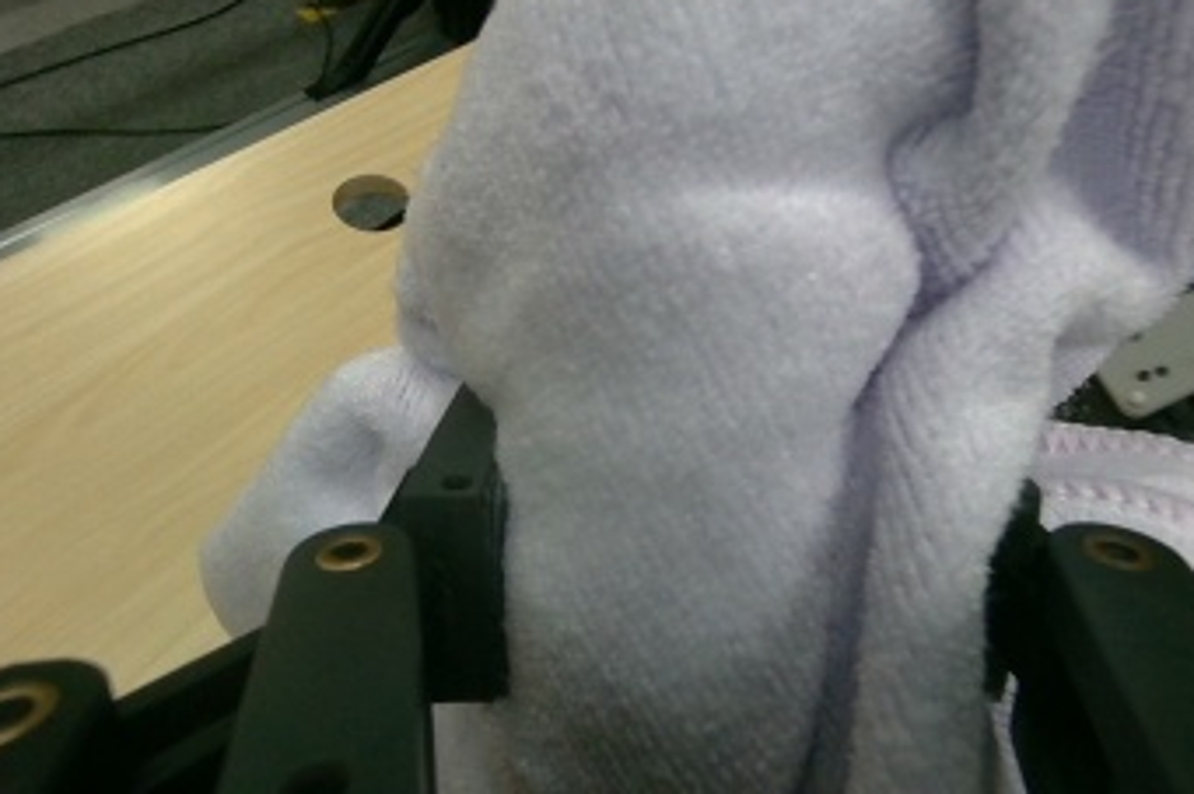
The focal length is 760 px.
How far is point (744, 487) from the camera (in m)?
0.07
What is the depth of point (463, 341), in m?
0.09
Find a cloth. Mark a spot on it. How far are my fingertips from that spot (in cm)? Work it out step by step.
Where the fingertips would meet: at (681, 425), depth: about 11.4 cm
Cloth: at (831, 187), depth: about 6.7 cm
Ahead = object depth - fingertip depth = 6.7 - 11.4 = -4.7 cm
Right of the fingertips: about 0.9 cm
Down from the fingertips: about -2.4 cm
Straight-line distance = sqrt(ahead^2 + right^2 + down^2) = sqrt((-4.7)^2 + 0.9^2 + (-2.4)^2) = 5.4 cm
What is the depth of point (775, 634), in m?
0.07
